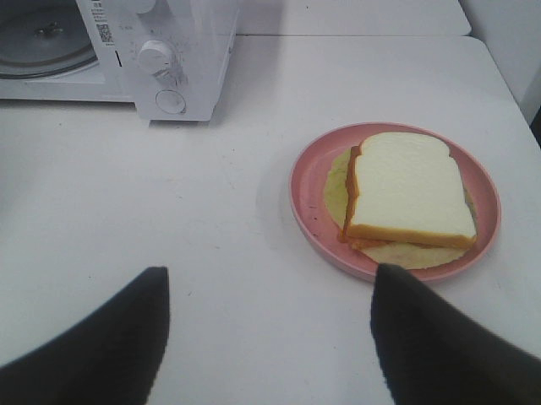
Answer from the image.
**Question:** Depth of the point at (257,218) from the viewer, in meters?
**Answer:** 0.447 meters

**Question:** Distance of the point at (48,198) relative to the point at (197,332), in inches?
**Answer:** 9.6 inches

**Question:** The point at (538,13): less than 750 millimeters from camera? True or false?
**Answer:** True

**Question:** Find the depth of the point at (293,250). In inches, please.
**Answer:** 16.5 inches

